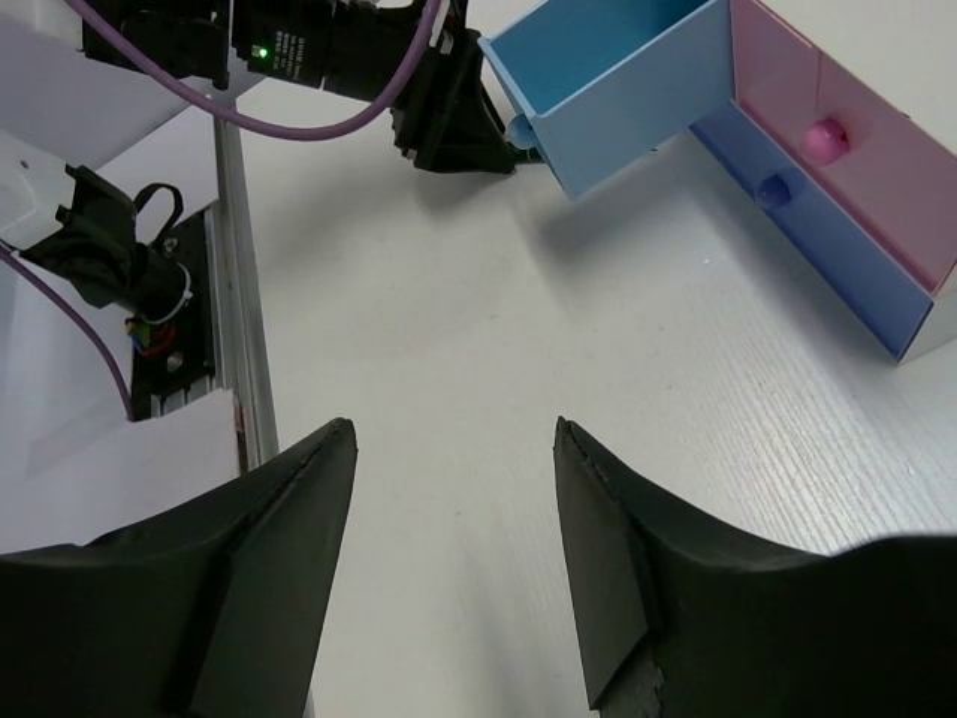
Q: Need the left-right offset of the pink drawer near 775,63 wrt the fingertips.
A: 140 mm to the right
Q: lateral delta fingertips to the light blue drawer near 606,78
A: 66 mm to the right
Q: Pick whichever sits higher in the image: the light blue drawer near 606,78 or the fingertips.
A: the light blue drawer near 606,78
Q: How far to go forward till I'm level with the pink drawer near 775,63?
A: 194 mm
